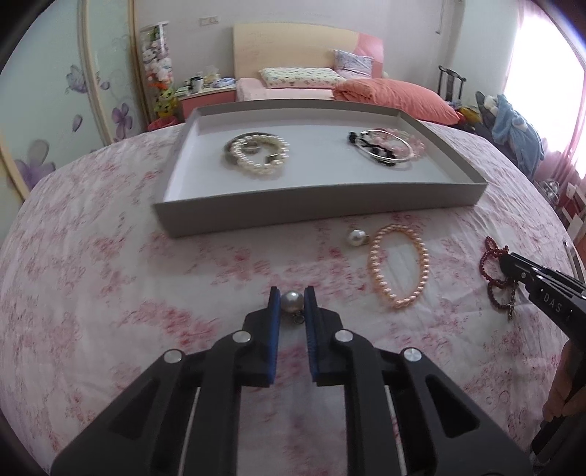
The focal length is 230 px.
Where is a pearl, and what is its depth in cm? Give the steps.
Position in the image: (292, 301)
Opposite edges: (292, 290), (292, 313)
Apparent size = 313 - 290 = 23 px
Real size ~ 1.3 cm
Distance from the camera = focal length * real size / apparent size = 230 * 1.3 / 23 = 13.0 cm
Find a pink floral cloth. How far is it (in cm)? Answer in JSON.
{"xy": [100, 283], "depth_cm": 12.3}
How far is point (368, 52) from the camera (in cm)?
158.8
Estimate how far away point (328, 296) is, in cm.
13.3
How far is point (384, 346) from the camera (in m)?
0.113
